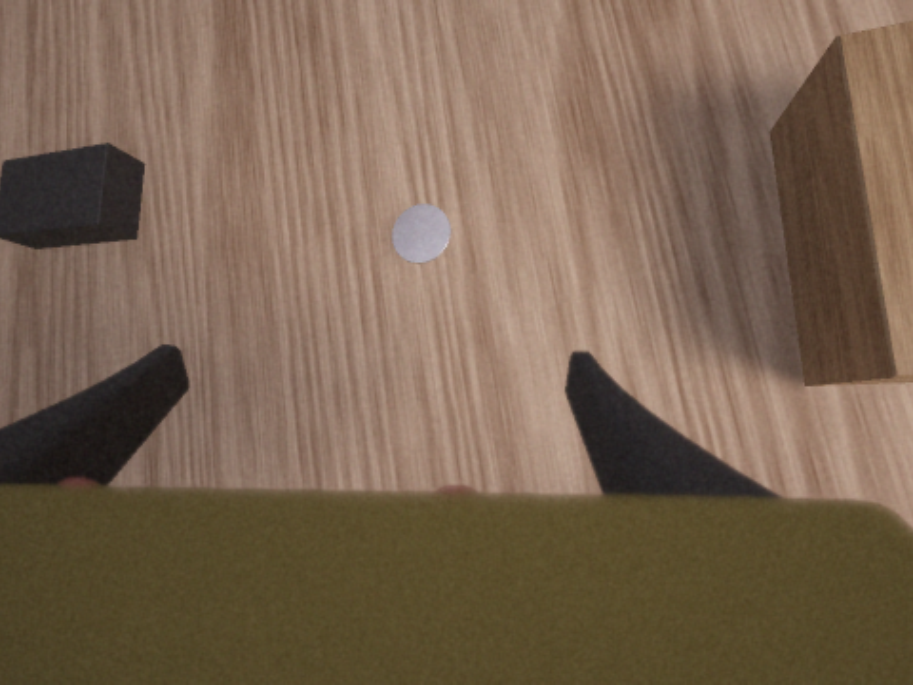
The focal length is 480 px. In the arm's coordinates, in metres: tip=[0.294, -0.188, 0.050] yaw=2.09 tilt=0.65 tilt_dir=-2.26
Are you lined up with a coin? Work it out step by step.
Coin: at (421, 234)
Spot straight below the gripper: (460, 386)
Gap right in the image ≈ -0.016 m
Gap up in the image ≈ 0.062 m
Image right, in the arm's axes = (cos(yaw), sin(yaw)) = (cos(2.09), sin(2.09)) = (-0.496, 0.868)
Image up, in the arm's axes = (-sin(yaw), cos(yaw)) = (-0.868, -0.496)
Move = gap right · image right + gap up · image up = -0.016 · (-0.496, 0.868) + 0.062 · (-0.868, -0.496) = (-0.046, -0.045) m
Target = tip + move = (0.294, -0.188) + (-0.046, -0.045) = (0.248, -0.233) m
Distance to move = √((-0.046)² + (-0.045)²) = 0.064 m
Lined up (within 0.02 m)? 0.064 ≥ 0.02, so no
